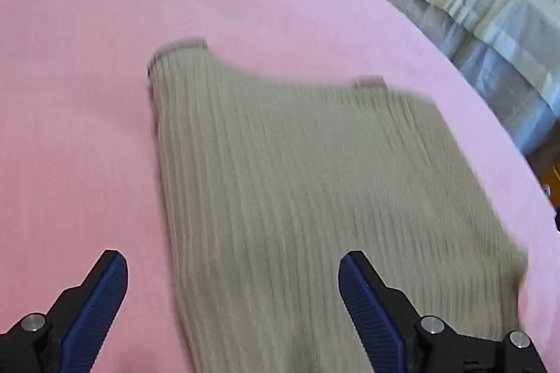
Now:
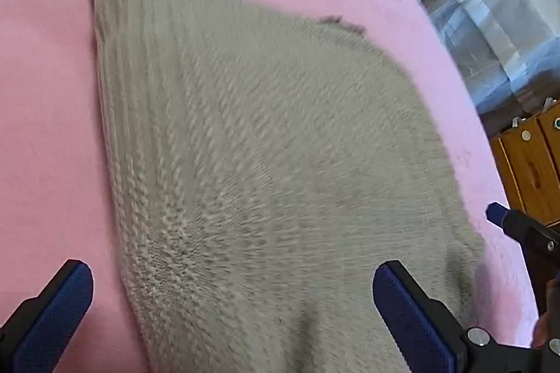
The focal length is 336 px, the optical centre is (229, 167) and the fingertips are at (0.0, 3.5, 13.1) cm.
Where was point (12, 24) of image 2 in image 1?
[84, 114]
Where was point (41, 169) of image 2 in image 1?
[113, 228]
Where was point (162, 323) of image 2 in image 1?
[205, 333]
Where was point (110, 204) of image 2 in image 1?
[170, 251]
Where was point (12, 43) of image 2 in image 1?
[85, 130]
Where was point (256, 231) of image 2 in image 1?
[280, 257]
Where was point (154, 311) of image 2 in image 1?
[199, 323]
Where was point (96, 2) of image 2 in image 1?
[154, 93]
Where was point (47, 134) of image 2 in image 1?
[117, 201]
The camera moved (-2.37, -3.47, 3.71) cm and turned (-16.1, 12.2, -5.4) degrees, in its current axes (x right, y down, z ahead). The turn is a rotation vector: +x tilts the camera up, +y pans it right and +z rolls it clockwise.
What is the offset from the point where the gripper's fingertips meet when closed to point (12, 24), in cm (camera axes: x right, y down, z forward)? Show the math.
In image 1: (84, 114)
Lens distortion: too large to triangulate
Depth ~ 19.5 cm
Right of the camera ~ -16.2 cm
Down from the camera ~ -10.8 cm
Offset = (right, down, depth) - fingertips = (-16.2, -10.8, 19.5) - (0.0, 3.5, 13.1) = (-16.2, -14.3, 6.4) cm
Between the fingers? no
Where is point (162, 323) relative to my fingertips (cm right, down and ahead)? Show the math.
In image 1: (205, 333)
Lens distortion: noticeable, but triangulation still works here
Without the rotation = (205, 333) rotated by (16.1, -12.2, 5.4) degrees = (125, 225)
Shift in y = 225 - 323 = -98 px
Pixels from centre = 225 - 167 = 58 px
Depth = (focal length * move down - pixels from centre * move ahead) / shift = (336 * (-3.47) - 58 * 3.71) / (-98) = (-1165.92 - 215.18) / (-98) = -1381.1 / (-98) = 14.1 cm
Right of the camera ~ -3.1 cm
Down from the camera ~ 7.2 cm
Offset = (right, down, depth) - fingertips = (-3.1, 7.2, 14.1) - (0.0, 3.5, 13.1) = (-3.1, 3.7, 1.0) cm
Between the fingers? no
